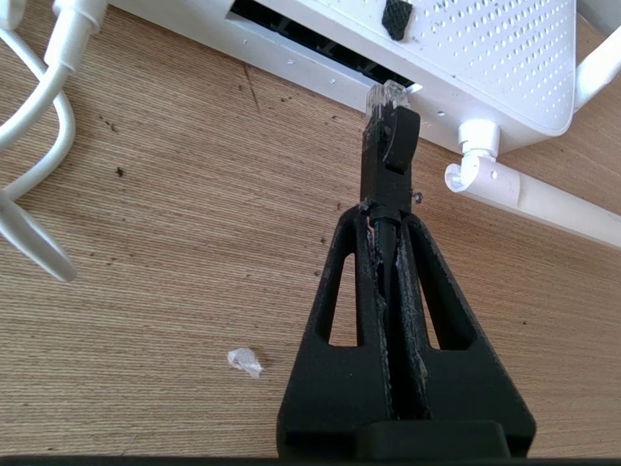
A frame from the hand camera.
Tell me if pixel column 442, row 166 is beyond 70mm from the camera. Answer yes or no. Yes
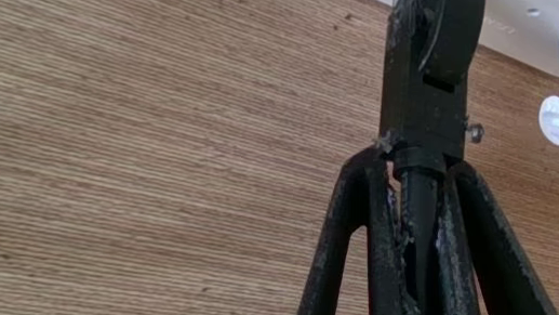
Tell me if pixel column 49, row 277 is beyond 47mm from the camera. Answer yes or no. Yes
